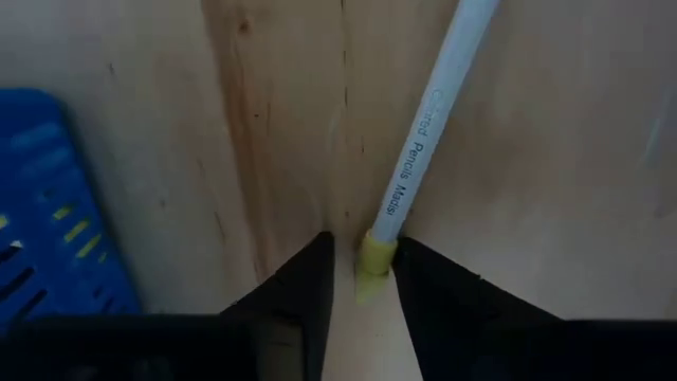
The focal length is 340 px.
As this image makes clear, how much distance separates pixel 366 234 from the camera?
0.098m

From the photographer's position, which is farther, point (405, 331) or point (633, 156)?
point (405, 331)

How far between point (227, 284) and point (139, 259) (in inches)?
1.11

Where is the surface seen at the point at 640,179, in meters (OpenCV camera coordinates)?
(0.075, -0.004, 0.084)

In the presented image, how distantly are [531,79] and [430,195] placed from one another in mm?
35

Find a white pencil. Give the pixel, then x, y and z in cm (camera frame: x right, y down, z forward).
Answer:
(430,133), at (2.1, -1.4, 8.1)

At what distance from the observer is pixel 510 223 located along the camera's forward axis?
0.092 metres

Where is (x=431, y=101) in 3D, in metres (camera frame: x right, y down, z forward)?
(0.020, -0.021, 0.078)

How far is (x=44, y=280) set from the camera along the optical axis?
8.6 cm

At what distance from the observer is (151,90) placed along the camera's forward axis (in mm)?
82

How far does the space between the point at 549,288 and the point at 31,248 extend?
0.456ft

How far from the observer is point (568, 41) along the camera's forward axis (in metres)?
0.071

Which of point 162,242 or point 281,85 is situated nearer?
point 281,85

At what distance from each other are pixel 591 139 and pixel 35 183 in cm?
13.5

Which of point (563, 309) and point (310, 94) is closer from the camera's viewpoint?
point (310, 94)

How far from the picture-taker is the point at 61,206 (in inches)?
3.48

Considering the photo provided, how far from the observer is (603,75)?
74 millimetres

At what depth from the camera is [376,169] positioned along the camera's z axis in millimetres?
88
